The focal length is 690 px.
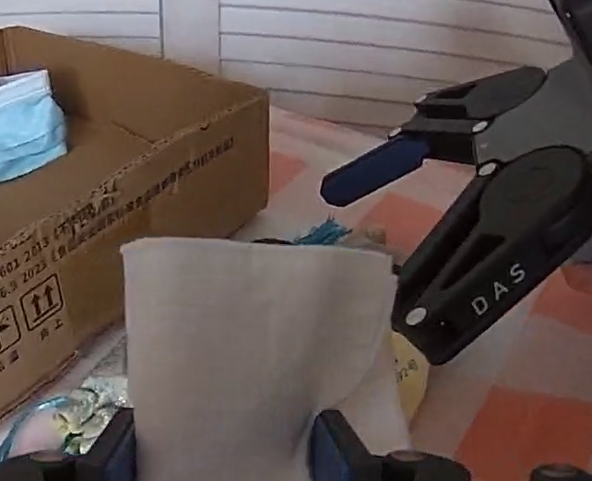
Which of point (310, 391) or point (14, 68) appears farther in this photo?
point (14, 68)

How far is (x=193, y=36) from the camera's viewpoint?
0.57 metres

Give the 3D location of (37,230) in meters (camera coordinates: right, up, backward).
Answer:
(-0.099, 0.004, -0.252)

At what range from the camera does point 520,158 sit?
0.24m

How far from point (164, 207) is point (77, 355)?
0.260ft

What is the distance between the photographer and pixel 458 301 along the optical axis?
0.21 metres

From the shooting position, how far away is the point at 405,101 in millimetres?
586

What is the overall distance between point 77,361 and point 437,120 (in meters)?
0.20

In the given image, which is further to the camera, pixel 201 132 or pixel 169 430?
pixel 201 132

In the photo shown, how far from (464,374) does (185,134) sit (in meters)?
0.17

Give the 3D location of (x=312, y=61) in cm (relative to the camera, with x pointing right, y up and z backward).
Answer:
(1.5, 15.3, -57.6)

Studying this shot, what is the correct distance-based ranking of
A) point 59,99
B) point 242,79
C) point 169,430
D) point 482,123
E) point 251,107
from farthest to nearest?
point 242,79, point 59,99, point 251,107, point 482,123, point 169,430

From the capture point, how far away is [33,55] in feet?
1.54

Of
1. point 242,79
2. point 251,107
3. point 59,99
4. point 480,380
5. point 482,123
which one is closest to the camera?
point 482,123

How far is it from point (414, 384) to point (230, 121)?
154mm

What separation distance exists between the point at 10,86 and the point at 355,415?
1.099 feet

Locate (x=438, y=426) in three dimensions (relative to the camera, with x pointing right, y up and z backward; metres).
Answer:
(0.062, -0.079, -0.285)

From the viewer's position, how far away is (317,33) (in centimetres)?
56.2

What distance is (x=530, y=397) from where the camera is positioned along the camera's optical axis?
0.30 metres

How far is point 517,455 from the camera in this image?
0.27 m

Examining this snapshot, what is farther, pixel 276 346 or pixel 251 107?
pixel 251 107

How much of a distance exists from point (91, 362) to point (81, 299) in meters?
0.03

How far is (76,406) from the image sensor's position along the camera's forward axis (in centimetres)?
25.6
